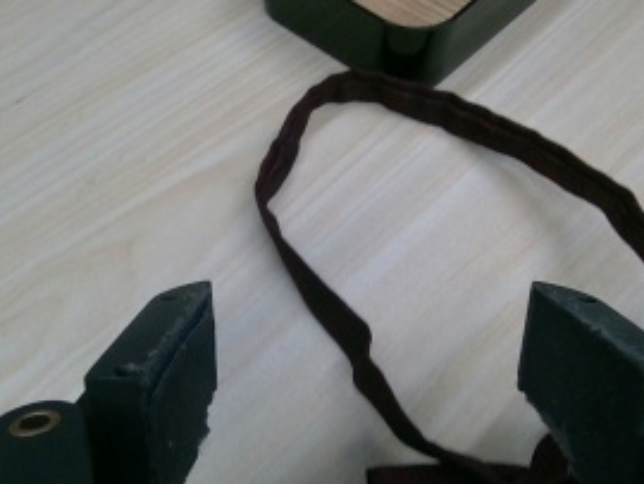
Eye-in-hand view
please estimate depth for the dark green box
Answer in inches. 7.9 in
